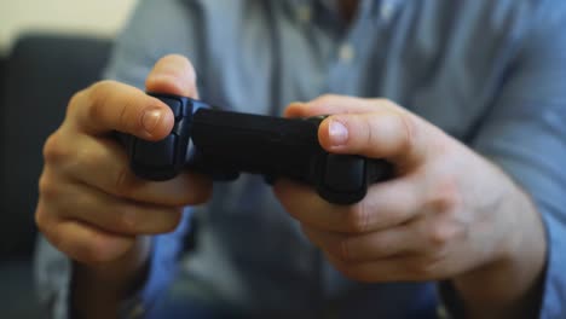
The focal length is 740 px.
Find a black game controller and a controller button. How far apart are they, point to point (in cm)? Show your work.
Black game controller: pixel (252, 151), depth ~ 41.4 cm
Controller button: pixel (156, 152), depth ~ 40.7 cm
Difference across the image ~ 5.2 cm
Depth difference = 41.4 - 40.7 = 0.7 cm
Total distance = sqrt(difference across the image**2 + depth difference**2) = sqrt(5.2**2 + 0.7**2) = 5.2 cm
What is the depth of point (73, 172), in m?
0.457
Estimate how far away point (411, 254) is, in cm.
46.1
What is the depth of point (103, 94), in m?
0.426
